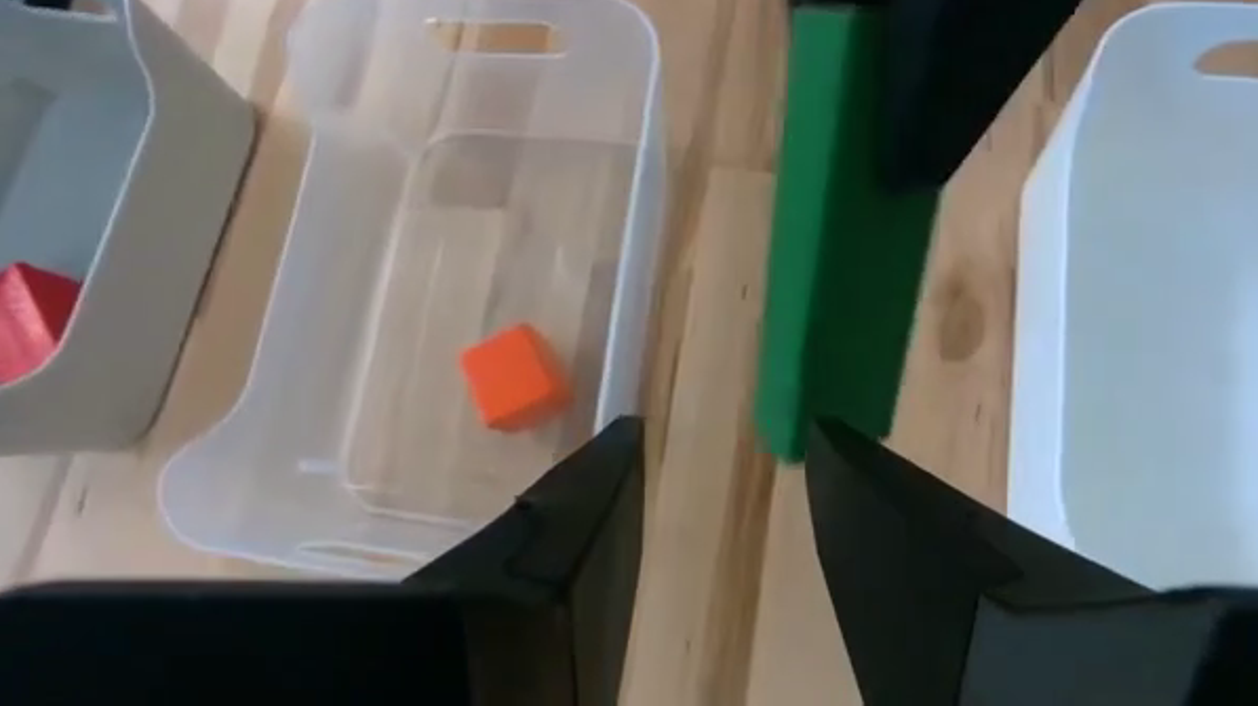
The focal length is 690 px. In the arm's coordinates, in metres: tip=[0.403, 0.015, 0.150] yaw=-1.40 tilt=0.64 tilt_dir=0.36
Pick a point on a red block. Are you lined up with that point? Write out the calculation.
Red block: at (34, 293)
Going straight down, the gripper lands at: (763, 496)
Gap right in the image ≈ -0.308 m
Gap up in the image ≈ 0.086 m
Image right, in the arm's axes = (cos(yaw), sin(yaw)) = (cos(-1.40), sin(-1.40)) = (0.170, -0.985)
Image up, in the arm's axes = (-sin(yaw), cos(yaw)) = (0.985, 0.170)
Move = gap right × image right + gap up × image up = -0.308 × (0.170, -0.985) + 0.086 × (0.985, 0.170) = (0.032, 0.318) m
New position = tip + move = (0.403, 0.015) + (0.032, 0.318) = (0.435, 0.333) m
Length of the move = √(0.032² + 0.318²) = 0.320 m
Lined up (within 0.02 m)? 0.320 ≥ 0.02, so no
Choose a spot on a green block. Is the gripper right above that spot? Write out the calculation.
Green block: at (850, 230)
Going straight down, the gripper lands at: (763, 496)
Gap right in the image ≈ 0.018 m
Gap up in the image ≈ 0.029 m
Image right, in the arm's axes = (cos(yaw), sin(yaw)) = (cos(-1.40), sin(-1.40)) = (0.170, -0.985)
Image up, in the arm's axes = (-sin(yaw), cos(yaw)) = (0.985, 0.170)
Move = gap right × image right + gap up × image up = 0.018 × (0.170, -0.985) + 0.029 × (0.985, 0.170) = (0.032, -0.013) m
New position = tip + move = (0.403, 0.015) + (0.032, -0.013) = (0.435, 0.002) m
Length of the move = √(0.032² + (-0.013)²) = 0.035 m
Lined up (within 0.02 m)? 0.035 ≥ 0.02, so no
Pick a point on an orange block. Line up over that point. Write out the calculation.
Orange block: at (513, 369)
Going straight down, the gripper lands at: (763, 496)
Gap right in the image ≈ -0.089 m
Gap up in the image ≈ 0.045 m
Image right, in the arm's axes = (cos(yaw), sin(yaw)) = (cos(-1.40), sin(-1.40)) = (0.170, -0.985)
Image up, in the arm's axes = (-sin(yaw), cos(yaw)) = (0.985, 0.170)
Move = gap right × image right + gap up × image up = -0.089 × (0.170, -0.985) + 0.045 × (0.985, 0.170) = (0.029, 0.095) m
New position = tip + move = (0.403, 0.015) + (0.029, 0.095) = (0.432, 0.110) m
Length of the move = √(0.029² + 0.095²) = 0.099 m
Already lined up (within 0.02 m)? 0.099 ≥ 0.02, so no
